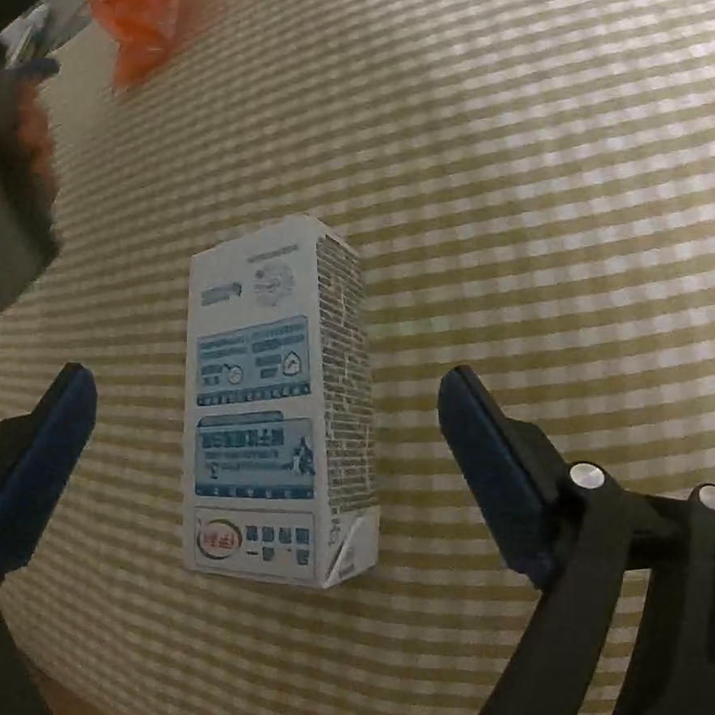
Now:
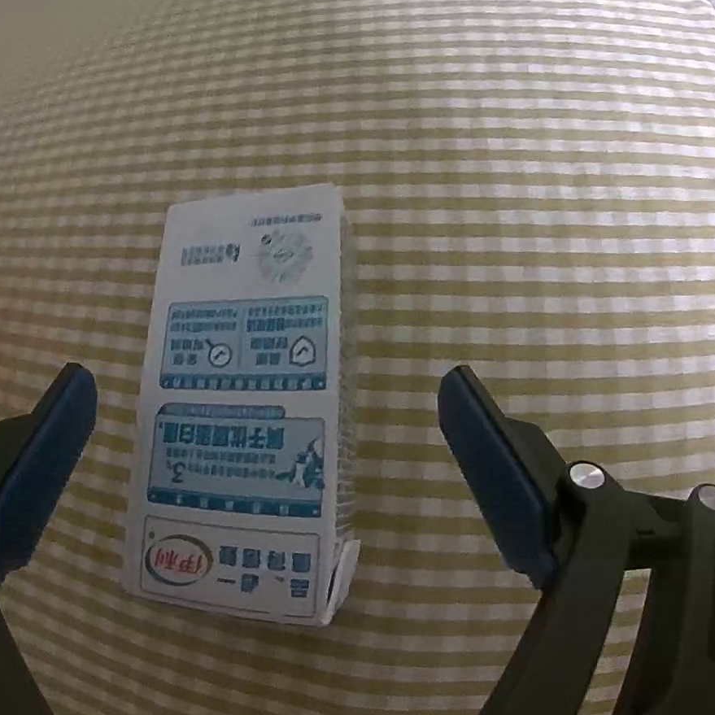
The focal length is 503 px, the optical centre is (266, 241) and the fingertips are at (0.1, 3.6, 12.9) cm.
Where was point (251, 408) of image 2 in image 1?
[259, 414]
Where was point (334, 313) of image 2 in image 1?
[314, 328]
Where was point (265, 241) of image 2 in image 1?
[259, 276]
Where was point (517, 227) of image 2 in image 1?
[504, 206]
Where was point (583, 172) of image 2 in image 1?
[567, 133]
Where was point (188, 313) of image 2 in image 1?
[210, 343]
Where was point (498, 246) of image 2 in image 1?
[487, 229]
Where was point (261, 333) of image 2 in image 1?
[262, 353]
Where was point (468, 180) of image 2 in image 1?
[455, 168]
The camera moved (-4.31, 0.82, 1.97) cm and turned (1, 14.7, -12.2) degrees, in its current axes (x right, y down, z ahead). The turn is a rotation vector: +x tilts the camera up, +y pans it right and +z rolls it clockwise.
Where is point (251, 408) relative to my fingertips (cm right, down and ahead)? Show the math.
Match in image 1: (259, 414)
Lens distortion: small
Without the rotation = (259, 414) rotated by (-1, -14.7, 12.2) degrees = (87, 412)
Disparity in x = 87 - 251 = -164 px
Pixels from centre = 87 - 266 = -179 px
Depth = (focal length * move right - pixels from centre * move ahead) / disparity = (503 * (-4.31) - (-179) * 1.97) / (-164) = (-2167.93 - (-352.63)) / (-164) = -1815.3 / (-164) = 11.1 cm
Right of the camera = (x - centre x) * depth / focal length = (251 - 266) * 11.1 / 503 = -0.3 cm
Down from the camera = (y - centre y) * depth / focal length = (408 - 241) * 11.1 / 503 = 3.7 cm
From the fingertips = (right, down, depth) - fingertips = (-0.3, 3.7, 11.1) - (0.1, 3.6, 12.9) = (-0.4, 0.1, -1.8) cm
If I closed now, would that point be between the fingertips? yes
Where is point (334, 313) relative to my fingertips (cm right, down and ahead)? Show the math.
Match in image 1: (314, 328)
Lens distortion: small
Without the rotation = (314, 328) rotated by (-1, -14.7, 12.2) degrees = (164, 333)
Disparity in x = 164 - 334 = -170 px
Pixels from centre = 164 - 266 = -102 px
Depth = (focal length * move right - pixels from centre * move ahead) / disparity = (503 * (-4.31) - (-102) * 1.97) / (-170) = (-2167.93 - (-200.94)) / (-170) = -1966.99 / (-170) = 11.6 cm
Right of the camera = (x - centre x) * depth / focal length = (334 - 266) * 11.6 / 503 = 1.6 cm
Down from the camera = (y - centre y) * depth / focal length = (313 - 241) * 11.6 / 503 = 1.7 cm
From the fingertips = (right, down, depth) - fingertips = (1.6, 1.7, 11.6) - (0.1, 3.6, 12.9) = (1.5, -1.9, -1.3) cm
If I closed now, would that point be between the fingertips? no
